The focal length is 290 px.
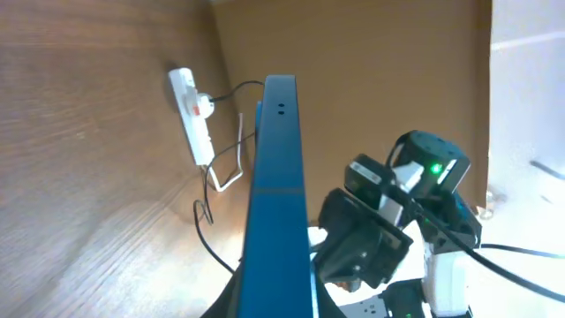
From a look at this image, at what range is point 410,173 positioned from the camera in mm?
303

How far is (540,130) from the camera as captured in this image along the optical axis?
8.234 ft

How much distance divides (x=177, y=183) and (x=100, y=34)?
0.876 feet

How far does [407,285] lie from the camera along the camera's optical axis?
492 mm

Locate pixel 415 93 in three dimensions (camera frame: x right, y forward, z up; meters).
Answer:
(0.414, 0.896, 0.209)

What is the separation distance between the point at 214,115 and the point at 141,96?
307 millimetres

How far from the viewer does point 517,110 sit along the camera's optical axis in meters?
2.48

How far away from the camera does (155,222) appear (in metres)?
0.46

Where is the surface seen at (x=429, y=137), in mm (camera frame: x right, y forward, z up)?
(172, 336, 26)

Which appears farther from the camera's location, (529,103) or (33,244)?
(529,103)

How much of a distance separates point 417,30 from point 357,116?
301 mm

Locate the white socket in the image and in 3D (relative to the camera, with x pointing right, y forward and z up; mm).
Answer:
(191,108), at (-186, 579, 104)

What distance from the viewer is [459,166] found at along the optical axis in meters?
0.31

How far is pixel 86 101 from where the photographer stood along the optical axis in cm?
35.9

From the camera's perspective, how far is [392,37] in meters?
0.85

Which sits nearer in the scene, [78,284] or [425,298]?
[78,284]

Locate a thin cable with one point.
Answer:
(211, 220)

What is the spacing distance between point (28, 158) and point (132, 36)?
0.921ft

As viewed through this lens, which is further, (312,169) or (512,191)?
(512,191)
